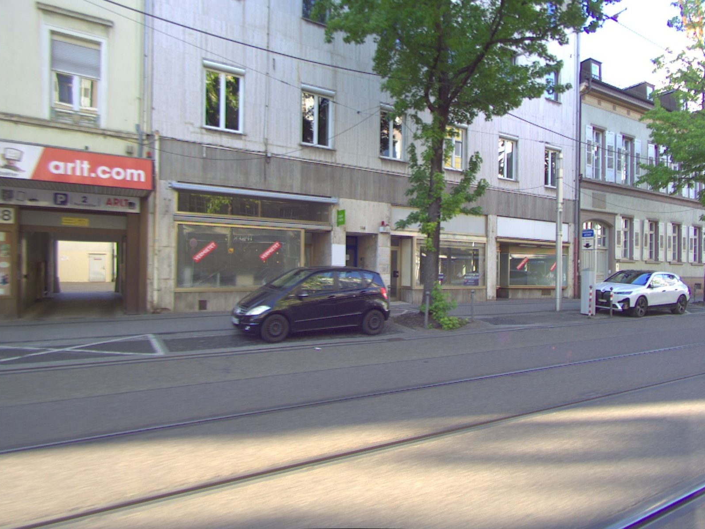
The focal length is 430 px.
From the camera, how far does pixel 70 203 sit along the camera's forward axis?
39.2ft

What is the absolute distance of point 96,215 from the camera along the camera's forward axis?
12.2 m

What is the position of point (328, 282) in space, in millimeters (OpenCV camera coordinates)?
(-547, 401, 10119)

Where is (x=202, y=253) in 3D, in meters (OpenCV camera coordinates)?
(-4.65, -0.33, 13.49)

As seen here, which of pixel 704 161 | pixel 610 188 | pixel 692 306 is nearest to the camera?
pixel 692 306

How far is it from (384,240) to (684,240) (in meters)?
24.4

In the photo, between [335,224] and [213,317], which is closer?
[213,317]

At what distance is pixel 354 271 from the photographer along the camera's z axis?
12.0 m

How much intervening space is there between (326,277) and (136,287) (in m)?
5.86

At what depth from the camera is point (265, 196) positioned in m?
17.8

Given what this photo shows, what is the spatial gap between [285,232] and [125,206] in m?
5.65

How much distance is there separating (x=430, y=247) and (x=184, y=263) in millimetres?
7834

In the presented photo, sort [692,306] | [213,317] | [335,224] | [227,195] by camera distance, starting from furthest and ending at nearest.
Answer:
[692,306], [227,195], [335,224], [213,317]

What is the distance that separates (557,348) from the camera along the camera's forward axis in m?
7.93

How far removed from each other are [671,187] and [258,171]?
22.0 metres

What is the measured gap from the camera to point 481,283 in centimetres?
1951

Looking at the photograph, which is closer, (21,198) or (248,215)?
(21,198)

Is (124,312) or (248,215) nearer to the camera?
(124,312)

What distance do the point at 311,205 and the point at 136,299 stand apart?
23.9 feet

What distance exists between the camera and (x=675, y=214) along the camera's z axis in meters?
28.4

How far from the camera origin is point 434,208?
12503 millimetres

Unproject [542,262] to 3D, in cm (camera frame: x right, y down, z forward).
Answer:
(1038, -9, 2357)

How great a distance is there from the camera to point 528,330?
1022 centimetres
